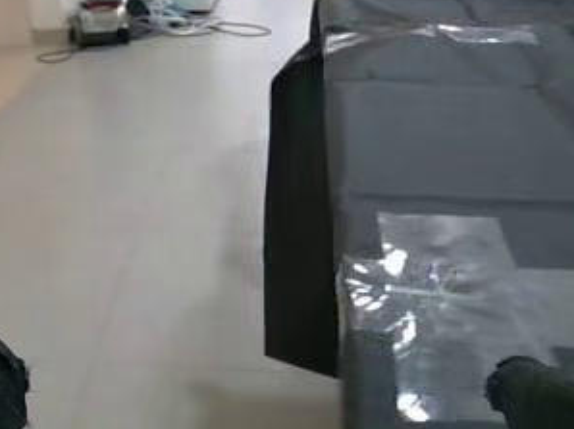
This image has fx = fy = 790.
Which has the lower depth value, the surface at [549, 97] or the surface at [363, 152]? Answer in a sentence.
Of the surface at [549, 97] and the surface at [363, 152], the camera is closer to the surface at [363, 152].
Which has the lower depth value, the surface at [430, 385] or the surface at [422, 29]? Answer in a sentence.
Of the surface at [430, 385] and the surface at [422, 29], the camera is closer to the surface at [430, 385].
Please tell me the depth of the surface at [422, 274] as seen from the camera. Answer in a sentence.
Seen from the camera, the surface at [422, 274] lies at a depth of 0.353 m.
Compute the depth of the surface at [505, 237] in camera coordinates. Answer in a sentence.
From the viewpoint of this photo, the surface at [505, 237] is 0.385 m away.
